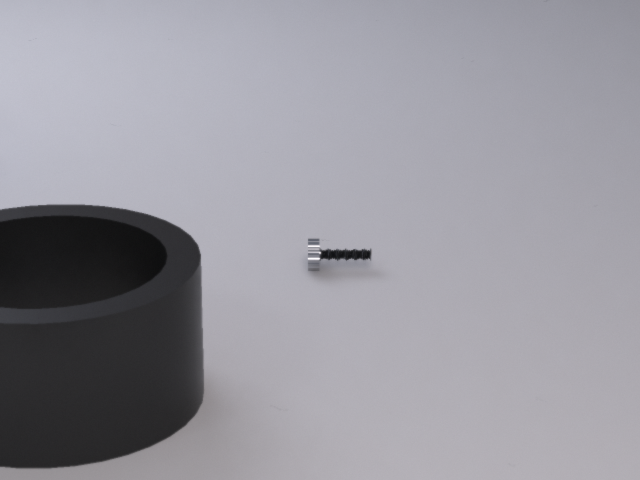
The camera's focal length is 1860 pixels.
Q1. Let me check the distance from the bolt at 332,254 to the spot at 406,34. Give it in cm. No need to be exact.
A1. Approx. 33 cm

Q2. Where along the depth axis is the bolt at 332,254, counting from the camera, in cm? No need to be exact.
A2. Approx. 70 cm

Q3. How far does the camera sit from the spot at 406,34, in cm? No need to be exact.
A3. Approx. 100 cm

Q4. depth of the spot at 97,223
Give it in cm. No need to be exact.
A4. Approx. 62 cm

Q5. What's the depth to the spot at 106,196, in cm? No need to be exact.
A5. Approx. 78 cm

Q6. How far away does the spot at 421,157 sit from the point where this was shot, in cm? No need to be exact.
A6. Approx. 82 cm

